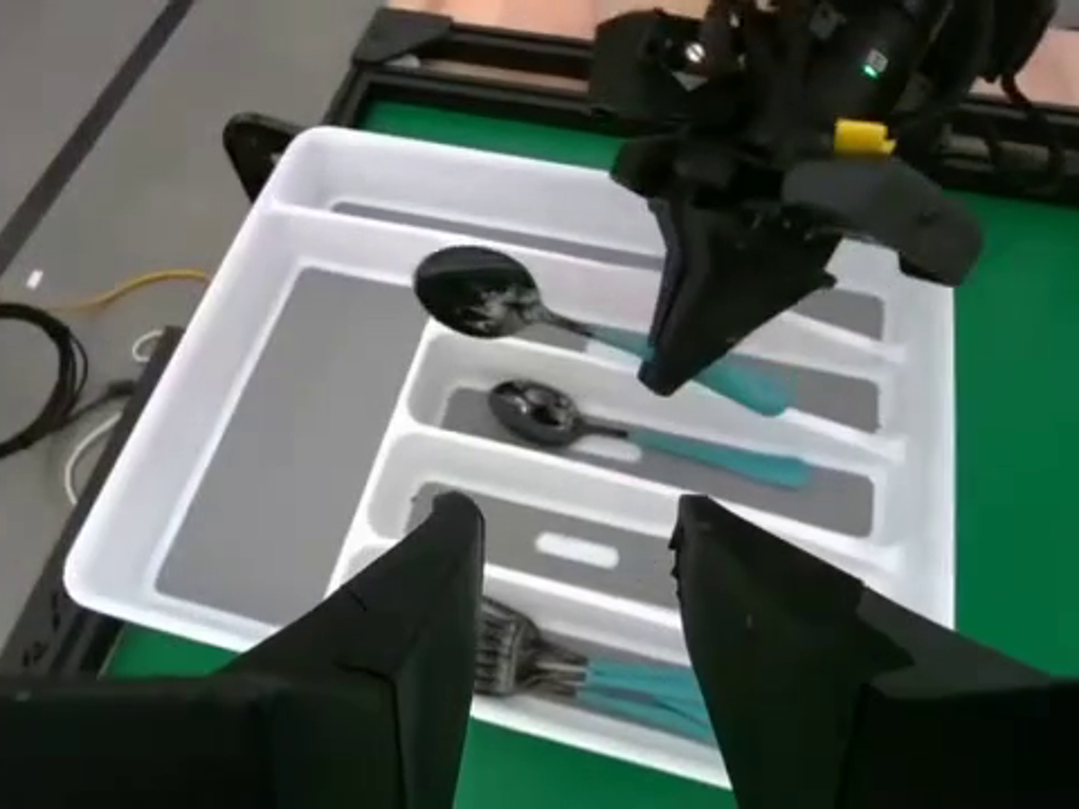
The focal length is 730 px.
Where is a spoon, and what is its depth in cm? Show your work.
Location: (533, 407)
Opposite edges: (489, 400), (796, 488)
Size in the image = sqrt((796 - 489)^2 + (488 - 400)^2) = 319 px
Physical size ≈ 16.8 cm
Depth = focal length * physical size / size in the image = 730 * 16.8 / 319 = 38.4 cm
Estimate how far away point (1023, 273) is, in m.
0.441
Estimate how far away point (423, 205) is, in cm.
47.1
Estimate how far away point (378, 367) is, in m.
0.426
